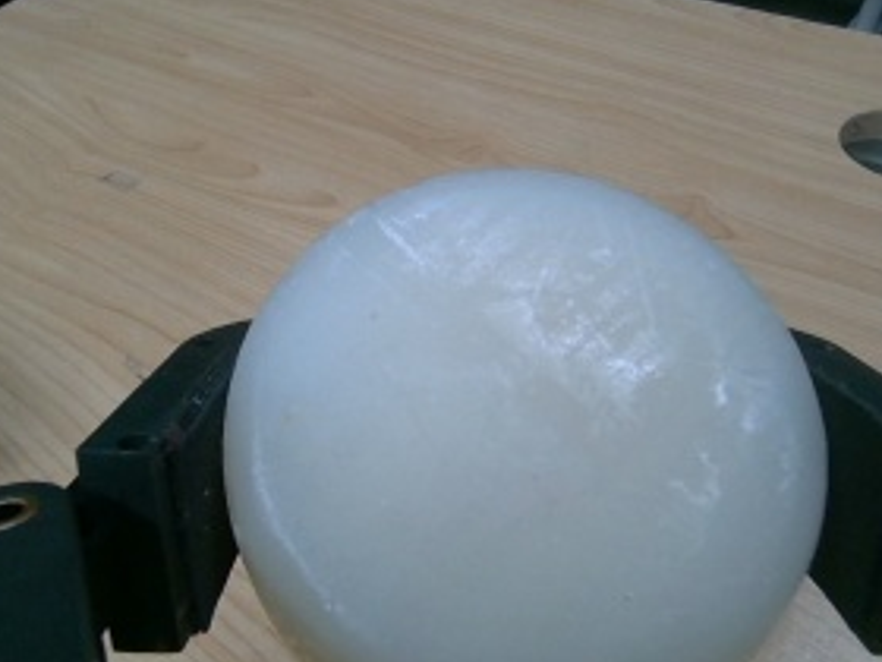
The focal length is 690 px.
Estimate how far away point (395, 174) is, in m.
0.33
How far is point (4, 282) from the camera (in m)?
0.31
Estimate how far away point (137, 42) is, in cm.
42.7
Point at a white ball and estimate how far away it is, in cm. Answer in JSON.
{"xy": [524, 430], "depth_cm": 6.9}
